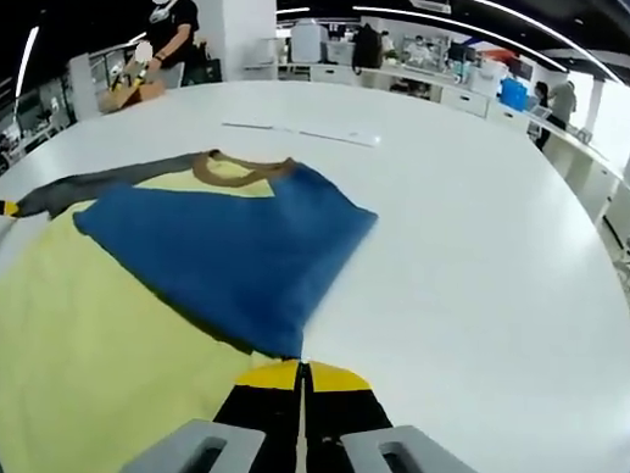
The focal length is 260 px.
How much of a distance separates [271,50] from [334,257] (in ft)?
8.766

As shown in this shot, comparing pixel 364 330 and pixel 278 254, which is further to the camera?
pixel 278 254

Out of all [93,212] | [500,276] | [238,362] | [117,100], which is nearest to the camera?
[238,362]

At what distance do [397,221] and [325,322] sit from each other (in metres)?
0.118

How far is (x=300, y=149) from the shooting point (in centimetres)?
33.5

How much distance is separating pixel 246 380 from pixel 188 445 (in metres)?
0.039

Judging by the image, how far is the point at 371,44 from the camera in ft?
5.669

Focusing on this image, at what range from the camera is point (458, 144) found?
1.306 feet

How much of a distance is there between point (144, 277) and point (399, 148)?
35.8 centimetres

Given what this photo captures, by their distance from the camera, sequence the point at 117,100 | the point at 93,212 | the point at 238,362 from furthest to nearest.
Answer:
the point at 117,100 > the point at 93,212 > the point at 238,362

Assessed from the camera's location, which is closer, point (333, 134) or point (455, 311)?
point (455, 311)

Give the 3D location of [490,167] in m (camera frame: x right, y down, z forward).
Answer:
(0.282, -0.110, 0.334)

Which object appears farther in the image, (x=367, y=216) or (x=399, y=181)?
(x=399, y=181)

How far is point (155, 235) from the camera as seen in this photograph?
19.3cm

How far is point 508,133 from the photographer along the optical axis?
0.546 meters

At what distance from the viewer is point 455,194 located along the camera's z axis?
0.860ft

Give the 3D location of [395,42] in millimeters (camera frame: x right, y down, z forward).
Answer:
(1841, -4274, 4307)

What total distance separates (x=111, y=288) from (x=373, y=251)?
205 millimetres

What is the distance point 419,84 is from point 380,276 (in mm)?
5083

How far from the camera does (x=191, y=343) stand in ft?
0.420

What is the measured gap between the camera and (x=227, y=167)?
28.7 centimetres

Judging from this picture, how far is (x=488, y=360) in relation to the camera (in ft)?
0.395

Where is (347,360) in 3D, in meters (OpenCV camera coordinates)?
(0.018, 0.066, 0.127)
